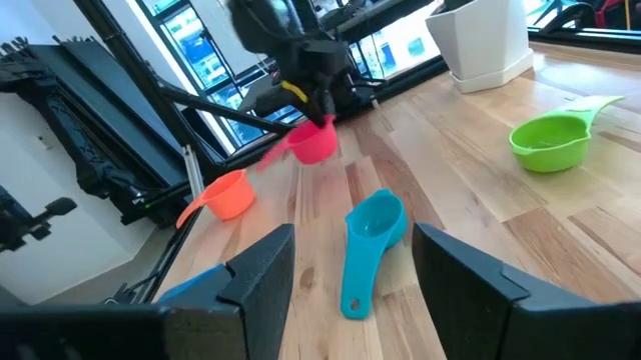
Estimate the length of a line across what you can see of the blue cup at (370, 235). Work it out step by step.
Actual size ≈ 12.5 cm
Opposite edges: (340, 303), (390, 191)
Size in pixels = sqrt((390 - 340)^2 + (303 - 191)^2) = 123 px
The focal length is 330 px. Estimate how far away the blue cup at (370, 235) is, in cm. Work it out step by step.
Depth = focal length * actual size / size in pixels = 330 * 12.5 / 123 = 33.5 cm
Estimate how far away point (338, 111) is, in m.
0.727
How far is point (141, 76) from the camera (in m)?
0.668
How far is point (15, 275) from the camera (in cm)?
268.8
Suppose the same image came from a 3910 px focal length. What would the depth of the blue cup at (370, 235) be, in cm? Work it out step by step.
Depth = focal length * actual size / size in pixels = 3910 * 12.5 / 123 = 397.4 cm
